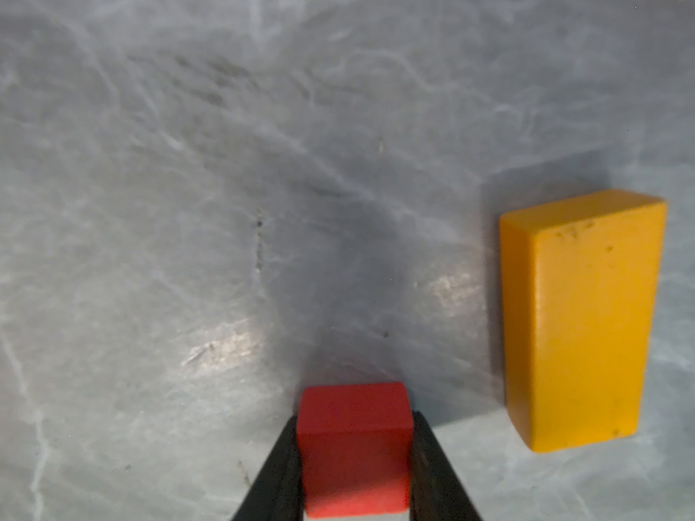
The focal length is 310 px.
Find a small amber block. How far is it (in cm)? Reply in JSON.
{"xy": [581, 246], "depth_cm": 6.6}
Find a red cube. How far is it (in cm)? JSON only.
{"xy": [354, 424], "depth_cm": 8.2}
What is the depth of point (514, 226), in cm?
7.1
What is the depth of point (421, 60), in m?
0.067
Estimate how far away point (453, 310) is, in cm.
8.6
